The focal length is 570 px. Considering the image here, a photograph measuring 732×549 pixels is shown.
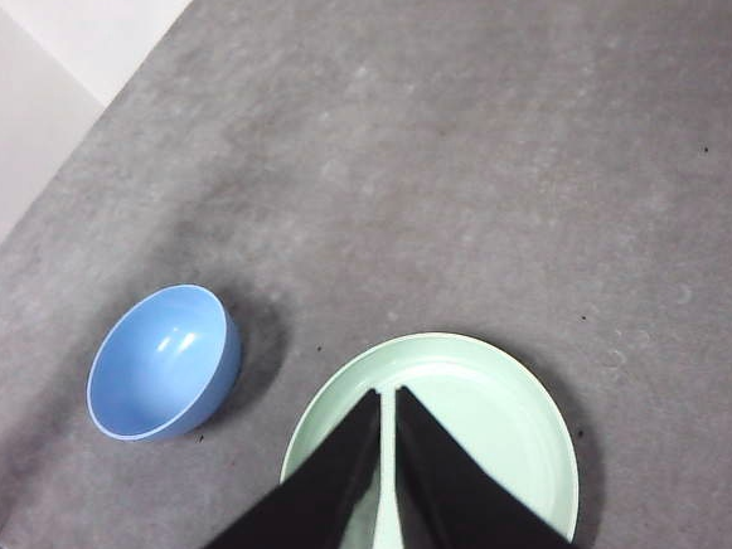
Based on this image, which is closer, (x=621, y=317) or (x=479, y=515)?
(x=479, y=515)

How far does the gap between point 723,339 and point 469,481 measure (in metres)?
0.34

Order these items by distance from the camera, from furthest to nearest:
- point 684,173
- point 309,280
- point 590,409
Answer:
1. point 309,280
2. point 684,173
3. point 590,409

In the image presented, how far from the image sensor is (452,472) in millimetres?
85

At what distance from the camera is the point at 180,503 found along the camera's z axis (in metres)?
0.46

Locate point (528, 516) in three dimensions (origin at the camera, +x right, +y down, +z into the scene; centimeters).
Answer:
(2.1, 3.2, 7.4)

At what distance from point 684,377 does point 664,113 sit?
22.7 centimetres

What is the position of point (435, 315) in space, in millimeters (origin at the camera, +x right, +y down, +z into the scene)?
(55, 33, 449)

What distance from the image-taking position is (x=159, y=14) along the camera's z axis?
95.1cm

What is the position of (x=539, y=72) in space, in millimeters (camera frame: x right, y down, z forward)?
(167, -194, 539)

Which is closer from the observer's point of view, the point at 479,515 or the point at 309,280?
the point at 479,515

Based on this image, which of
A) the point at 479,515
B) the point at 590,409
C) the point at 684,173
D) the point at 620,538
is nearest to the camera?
the point at 479,515

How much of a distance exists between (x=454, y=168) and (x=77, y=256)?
18.25 inches

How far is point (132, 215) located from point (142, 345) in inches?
9.01

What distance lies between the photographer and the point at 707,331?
360mm

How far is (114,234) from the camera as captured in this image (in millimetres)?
685

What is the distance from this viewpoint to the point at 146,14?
94.8 centimetres

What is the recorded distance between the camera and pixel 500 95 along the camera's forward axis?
545mm

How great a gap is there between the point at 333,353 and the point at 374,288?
6.5 centimetres

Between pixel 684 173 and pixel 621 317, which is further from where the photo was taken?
pixel 684 173

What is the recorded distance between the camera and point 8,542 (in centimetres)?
50.6

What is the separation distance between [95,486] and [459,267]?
1.193ft

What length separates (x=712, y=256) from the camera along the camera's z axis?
0.38 meters
